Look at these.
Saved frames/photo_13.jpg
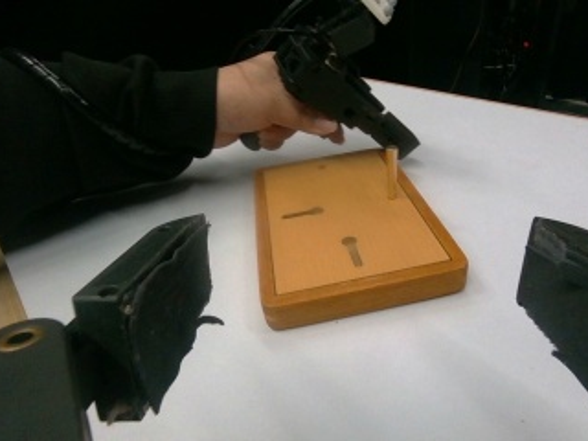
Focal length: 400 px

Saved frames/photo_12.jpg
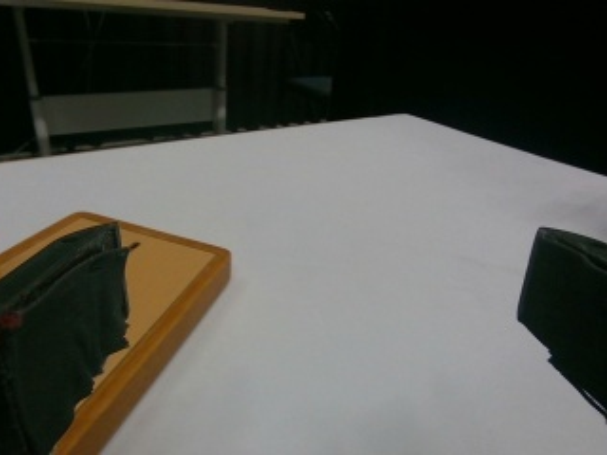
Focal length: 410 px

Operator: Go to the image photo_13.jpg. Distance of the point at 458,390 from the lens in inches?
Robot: 7.2 in
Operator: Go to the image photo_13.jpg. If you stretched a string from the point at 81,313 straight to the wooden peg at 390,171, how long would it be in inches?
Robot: 9.9 in
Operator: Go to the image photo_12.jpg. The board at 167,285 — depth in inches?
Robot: 8.8 in
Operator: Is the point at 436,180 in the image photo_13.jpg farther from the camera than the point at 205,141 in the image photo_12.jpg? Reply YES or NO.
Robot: NO
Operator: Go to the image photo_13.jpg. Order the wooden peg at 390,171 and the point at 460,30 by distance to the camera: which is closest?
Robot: the wooden peg at 390,171
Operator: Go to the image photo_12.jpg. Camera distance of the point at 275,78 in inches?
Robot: 98.3 in
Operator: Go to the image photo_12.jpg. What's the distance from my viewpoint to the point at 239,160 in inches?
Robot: 18.3 in
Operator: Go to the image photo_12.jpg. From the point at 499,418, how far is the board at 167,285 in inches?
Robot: 7.1 in
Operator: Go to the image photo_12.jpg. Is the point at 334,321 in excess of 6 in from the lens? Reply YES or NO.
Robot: YES
